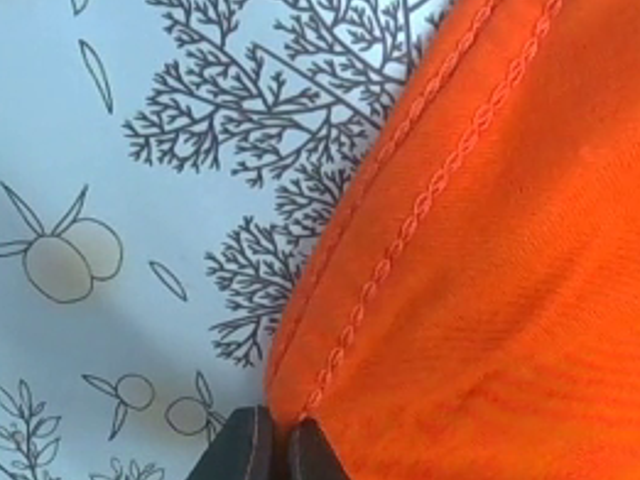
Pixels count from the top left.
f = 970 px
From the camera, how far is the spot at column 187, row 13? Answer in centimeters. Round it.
approximately 13 centimeters
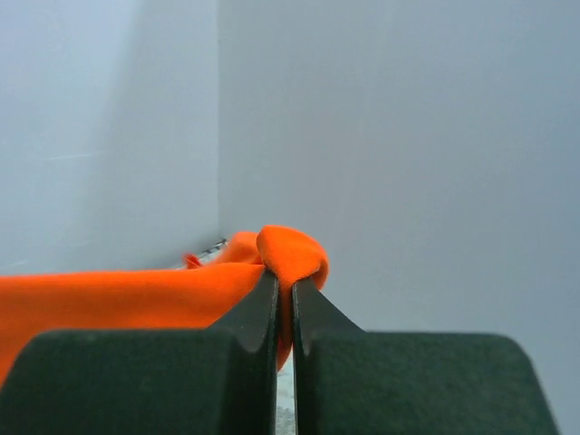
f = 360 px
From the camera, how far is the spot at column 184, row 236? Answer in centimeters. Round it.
approximately 94 centimeters
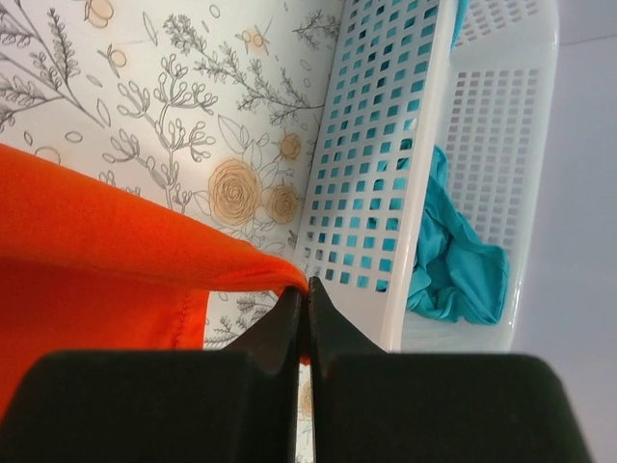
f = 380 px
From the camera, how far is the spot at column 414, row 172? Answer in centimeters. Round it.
approximately 18 centimeters
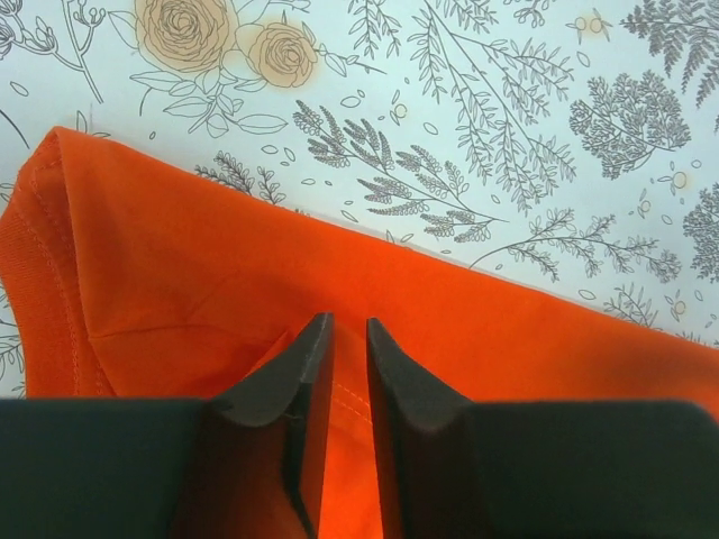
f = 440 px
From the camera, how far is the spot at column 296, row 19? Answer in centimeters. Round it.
approximately 19 centimeters
